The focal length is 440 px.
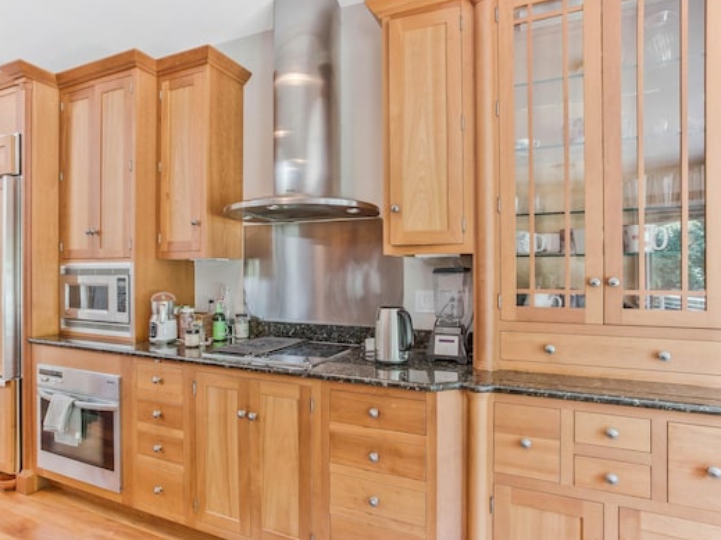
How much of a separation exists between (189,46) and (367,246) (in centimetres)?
187

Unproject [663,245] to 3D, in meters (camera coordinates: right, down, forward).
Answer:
(1.09, -0.09, 1.62)

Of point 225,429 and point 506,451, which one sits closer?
point 506,451

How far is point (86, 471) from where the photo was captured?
7.56 ft

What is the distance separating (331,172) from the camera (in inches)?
93.1

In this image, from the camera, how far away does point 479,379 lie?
168cm

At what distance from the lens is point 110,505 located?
238 cm

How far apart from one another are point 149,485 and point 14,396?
1.14 metres

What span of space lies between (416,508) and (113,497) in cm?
166

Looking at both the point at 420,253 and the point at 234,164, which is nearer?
the point at 420,253

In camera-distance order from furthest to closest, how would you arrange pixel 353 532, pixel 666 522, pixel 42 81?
1. pixel 42 81
2. pixel 353 532
3. pixel 666 522

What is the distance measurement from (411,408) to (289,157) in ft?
4.76

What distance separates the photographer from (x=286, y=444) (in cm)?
184

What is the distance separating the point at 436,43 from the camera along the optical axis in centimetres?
189

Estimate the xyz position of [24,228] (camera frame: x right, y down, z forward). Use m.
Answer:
(-2.02, -0.25, 2.54)

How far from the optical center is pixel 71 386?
2379 mm

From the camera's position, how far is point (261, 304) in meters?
2.66

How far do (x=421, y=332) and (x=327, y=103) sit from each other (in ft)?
4.37

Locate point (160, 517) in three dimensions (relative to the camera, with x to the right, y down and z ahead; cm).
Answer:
(-102, 126, 216)

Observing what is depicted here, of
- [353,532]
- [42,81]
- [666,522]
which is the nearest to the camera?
[666,522]

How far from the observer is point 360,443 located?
67.9 inches

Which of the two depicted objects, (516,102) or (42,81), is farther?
(42,81)

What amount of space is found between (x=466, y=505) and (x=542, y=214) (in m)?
1.18
